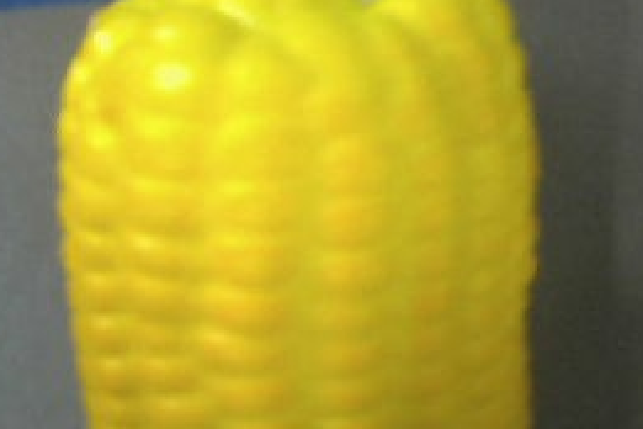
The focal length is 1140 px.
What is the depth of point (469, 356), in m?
0.11
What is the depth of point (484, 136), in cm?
10.6
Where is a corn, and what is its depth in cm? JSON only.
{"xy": [294, 131], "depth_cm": 10.0}
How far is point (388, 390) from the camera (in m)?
0.11
